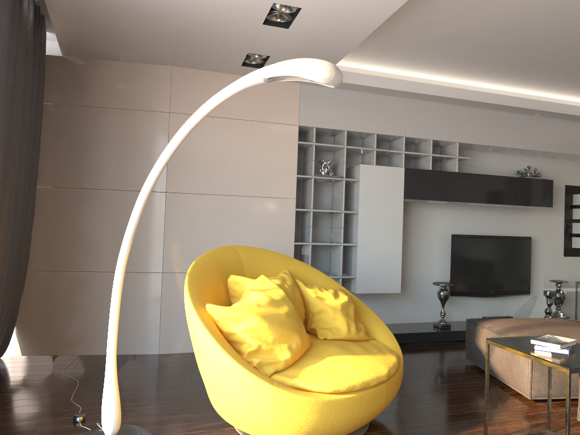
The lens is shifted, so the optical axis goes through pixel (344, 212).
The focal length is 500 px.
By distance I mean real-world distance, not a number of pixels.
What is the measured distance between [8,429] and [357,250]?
3.07 meters

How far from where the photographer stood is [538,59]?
440 cm

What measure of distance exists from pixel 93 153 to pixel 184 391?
2.17 metres

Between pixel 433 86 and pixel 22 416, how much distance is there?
13.9ft

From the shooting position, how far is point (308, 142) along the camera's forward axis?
4.77m

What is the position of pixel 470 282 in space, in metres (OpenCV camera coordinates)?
(1.42, 0.79, 5.65)

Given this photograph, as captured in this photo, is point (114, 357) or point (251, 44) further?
point (251, 44)

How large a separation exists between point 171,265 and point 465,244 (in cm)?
316

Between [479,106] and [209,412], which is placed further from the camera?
[479,106]

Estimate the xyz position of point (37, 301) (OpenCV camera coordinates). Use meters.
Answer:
(-2.54, 0.74, 4.11)

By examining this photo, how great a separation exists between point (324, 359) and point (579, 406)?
5.27ft

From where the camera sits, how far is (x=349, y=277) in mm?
4884

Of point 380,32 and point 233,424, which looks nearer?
point 233,424

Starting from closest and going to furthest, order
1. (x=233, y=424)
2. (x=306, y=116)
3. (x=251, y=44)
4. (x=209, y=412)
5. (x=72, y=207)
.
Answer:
(x=233, y=424) → (x=209, y=412) → (x=251, y=44) → (x=72, y=207) → (x=306, y=116)

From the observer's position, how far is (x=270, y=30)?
347 centimetres

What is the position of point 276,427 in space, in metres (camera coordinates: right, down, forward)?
(-0.31, 0.98, 2.27)

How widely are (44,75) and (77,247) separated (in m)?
1.40

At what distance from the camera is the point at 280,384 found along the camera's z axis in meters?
2.29

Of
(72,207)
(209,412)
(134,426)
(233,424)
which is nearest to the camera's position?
(233,424)

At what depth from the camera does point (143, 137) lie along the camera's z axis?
429 cm

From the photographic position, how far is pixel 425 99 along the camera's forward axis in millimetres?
5170

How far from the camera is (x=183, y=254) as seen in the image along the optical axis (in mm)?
4357

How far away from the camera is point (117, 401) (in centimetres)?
249
